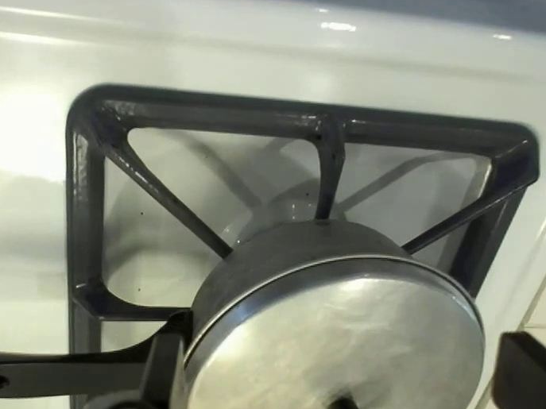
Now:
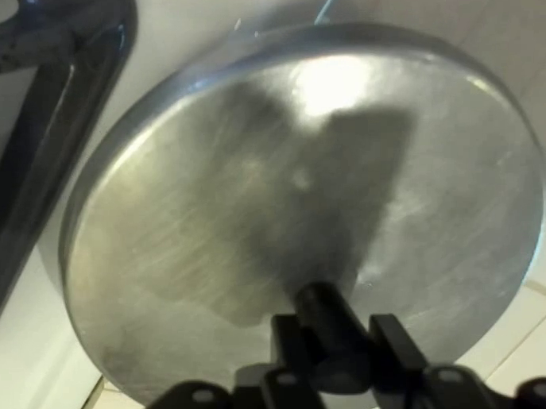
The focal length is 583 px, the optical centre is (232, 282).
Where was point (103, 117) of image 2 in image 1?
[527, 190]
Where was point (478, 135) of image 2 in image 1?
out of view
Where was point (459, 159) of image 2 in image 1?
out of view
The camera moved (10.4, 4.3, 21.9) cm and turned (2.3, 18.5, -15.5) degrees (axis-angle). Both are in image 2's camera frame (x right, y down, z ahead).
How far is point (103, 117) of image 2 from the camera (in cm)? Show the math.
Match in image 1: (527, 190)
Lens distortion: small
Without the rotation = (527, 190) rotated by (-2.3, -18.5, 15.5) degrees = (328, 272)
Parallax in x = 328 − 103 = 225 px
Pixels from centre = 328 − 232 = 96 px
Depth = (focal length × move right − pixels from centre × move ahead) / parallax = (583 × 10.4 − 96 × 21.9) / 225 = (6063.2 − 2102.4) / 225 = 3960.8 / 225 = 17.6 cm
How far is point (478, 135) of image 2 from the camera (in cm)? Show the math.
Match in image 1: out of view, so can't triangulate
Depth by eye ≈ 16.0 cm
